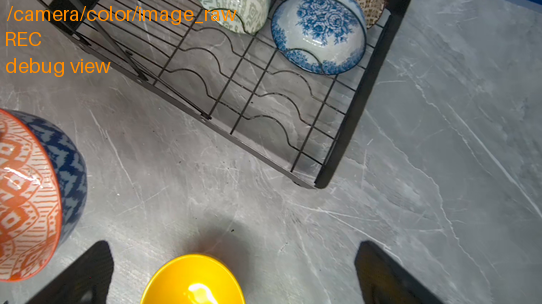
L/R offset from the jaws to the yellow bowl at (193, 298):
5.0 centimetres left
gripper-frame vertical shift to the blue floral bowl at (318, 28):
3.9 centimetres up
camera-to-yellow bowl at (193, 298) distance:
28.4 centimetres
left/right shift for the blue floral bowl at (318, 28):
11.7 centimetres right
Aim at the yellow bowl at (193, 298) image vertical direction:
Down
